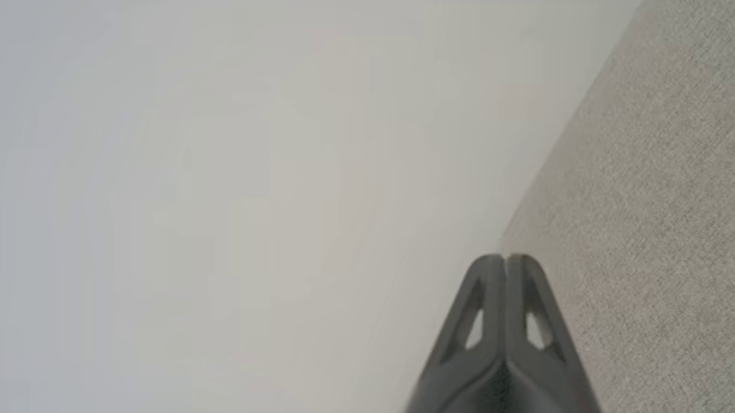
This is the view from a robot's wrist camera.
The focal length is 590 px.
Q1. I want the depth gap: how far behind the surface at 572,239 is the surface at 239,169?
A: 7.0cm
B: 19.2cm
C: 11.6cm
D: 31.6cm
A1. D: 31.6cm

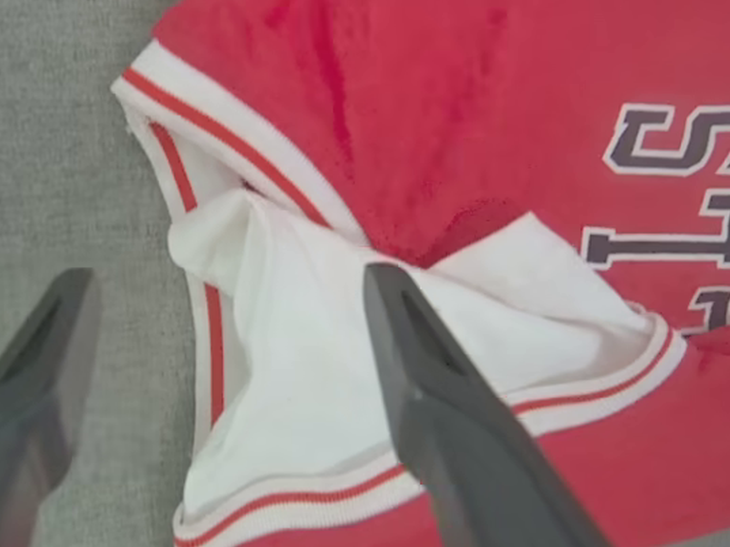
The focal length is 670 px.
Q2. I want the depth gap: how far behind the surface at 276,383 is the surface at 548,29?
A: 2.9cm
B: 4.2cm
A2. A: 2.9cm

